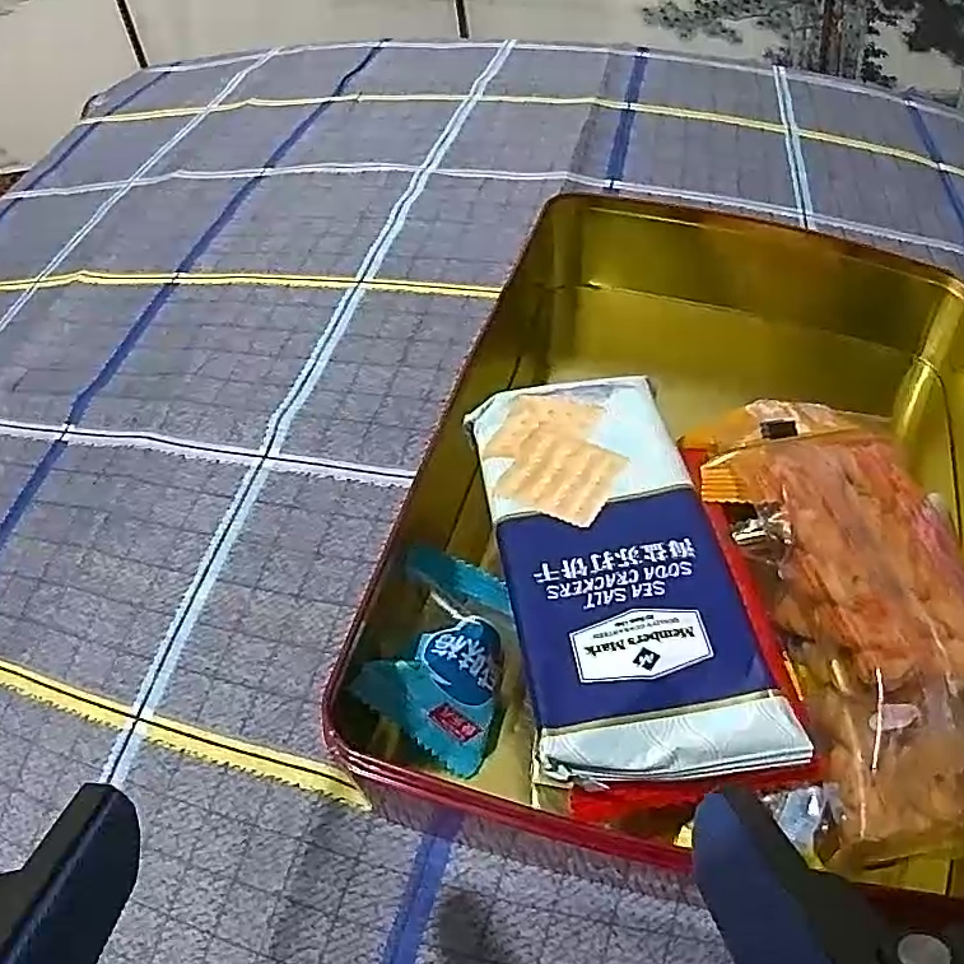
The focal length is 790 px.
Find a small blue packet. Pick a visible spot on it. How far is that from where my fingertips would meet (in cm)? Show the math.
Where the fingertips would meet: pixel (414, 784), depth ~ 13.1 cm
Small blue packet: pixel (436, 693), depth ~ 20.3 cm
Forward = object depth - fingertip depth = 20.3 - 13.1 = 7.2 cm
Right of the fingertips ~ 0.5 cm
Down from the fingertips ~ -0.5 cm
Total distance = sqrt(forward**2 + right**2 + down**2) = sqrt(7.2**2 + 0.5**2 + (-0.5)**2) = 7.2 cm
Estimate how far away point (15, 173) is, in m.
1.25
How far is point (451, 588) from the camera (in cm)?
22.0
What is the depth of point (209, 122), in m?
0.48
